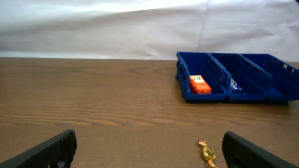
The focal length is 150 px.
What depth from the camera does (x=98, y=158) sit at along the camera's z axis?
9.97 inches

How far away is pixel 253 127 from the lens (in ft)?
1.05

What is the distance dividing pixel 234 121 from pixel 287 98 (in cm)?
16.3

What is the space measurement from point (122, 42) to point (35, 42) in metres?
0.33

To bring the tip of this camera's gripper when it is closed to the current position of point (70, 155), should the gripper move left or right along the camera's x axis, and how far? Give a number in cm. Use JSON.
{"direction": "left", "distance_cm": 4.8}

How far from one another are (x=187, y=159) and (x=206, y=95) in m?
0.16

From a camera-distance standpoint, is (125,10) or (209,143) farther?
(125,10)

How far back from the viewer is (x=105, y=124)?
1.039 ft

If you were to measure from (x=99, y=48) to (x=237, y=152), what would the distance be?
0.58 m

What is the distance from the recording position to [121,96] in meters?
0.40

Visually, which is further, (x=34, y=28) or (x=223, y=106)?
(x=34, y=28)

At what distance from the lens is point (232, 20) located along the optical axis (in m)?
0.52

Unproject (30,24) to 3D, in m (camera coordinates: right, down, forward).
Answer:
(-0.413, -0.215, 0.533)

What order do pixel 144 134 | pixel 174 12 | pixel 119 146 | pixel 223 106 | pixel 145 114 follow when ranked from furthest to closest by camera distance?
pixel 174 12
pixel 223 106
pixel 145 114
pixel 144 134
pixel 119 146

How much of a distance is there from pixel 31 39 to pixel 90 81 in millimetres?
320

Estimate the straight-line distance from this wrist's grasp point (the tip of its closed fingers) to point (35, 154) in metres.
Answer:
0.06

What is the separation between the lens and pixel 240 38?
0.56 metres

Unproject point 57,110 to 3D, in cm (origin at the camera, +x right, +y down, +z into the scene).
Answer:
(-20.5, 6.1, 34.7)

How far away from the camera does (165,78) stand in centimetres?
48.7

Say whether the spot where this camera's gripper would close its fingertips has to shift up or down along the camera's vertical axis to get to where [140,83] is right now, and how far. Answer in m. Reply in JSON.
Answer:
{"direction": "up", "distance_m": 0.039}

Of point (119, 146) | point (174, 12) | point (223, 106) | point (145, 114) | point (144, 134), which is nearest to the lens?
point (119, 146)

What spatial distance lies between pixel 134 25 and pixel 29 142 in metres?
0.44

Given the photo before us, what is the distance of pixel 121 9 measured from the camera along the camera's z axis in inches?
20.06

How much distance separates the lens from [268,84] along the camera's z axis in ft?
1.16

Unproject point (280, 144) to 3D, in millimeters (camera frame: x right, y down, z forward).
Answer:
(256, 115, 286)

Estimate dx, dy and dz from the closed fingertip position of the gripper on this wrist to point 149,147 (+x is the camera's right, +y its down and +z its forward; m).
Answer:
(0.006, 0.079, 0.178)

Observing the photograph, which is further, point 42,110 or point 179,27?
point 179,27
